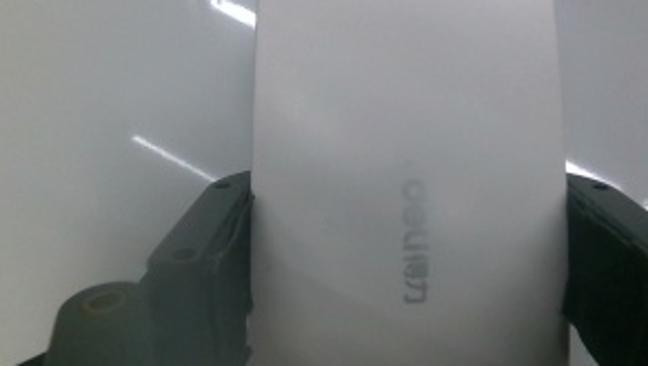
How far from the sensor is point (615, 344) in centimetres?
7.3

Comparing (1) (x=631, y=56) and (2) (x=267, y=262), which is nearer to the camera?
(2) (x=267, y=262)

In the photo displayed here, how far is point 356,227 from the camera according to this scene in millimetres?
87

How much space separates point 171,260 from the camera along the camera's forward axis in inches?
2.78

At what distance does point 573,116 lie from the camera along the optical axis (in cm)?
12.7

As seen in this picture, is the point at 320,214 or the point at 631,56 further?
the point at 631,56

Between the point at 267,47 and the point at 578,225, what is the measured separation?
0.217 ft

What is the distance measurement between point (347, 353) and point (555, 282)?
4.0 cm

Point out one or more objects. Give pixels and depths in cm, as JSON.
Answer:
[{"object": "eraser", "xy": [407, 185], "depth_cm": 8.7}]

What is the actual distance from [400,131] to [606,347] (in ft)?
0.16

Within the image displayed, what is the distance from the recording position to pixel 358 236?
8.7 cm

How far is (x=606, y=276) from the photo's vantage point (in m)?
0.07

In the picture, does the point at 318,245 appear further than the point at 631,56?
No

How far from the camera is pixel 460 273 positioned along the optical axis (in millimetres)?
85

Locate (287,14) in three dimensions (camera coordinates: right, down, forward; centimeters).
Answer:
(-0.7, -3.3, 9.4)

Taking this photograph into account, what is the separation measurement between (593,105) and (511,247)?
6.6 centimetres

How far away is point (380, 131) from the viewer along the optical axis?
0.09 m

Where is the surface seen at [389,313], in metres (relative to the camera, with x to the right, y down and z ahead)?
(0.012, 0.023, 0.085)
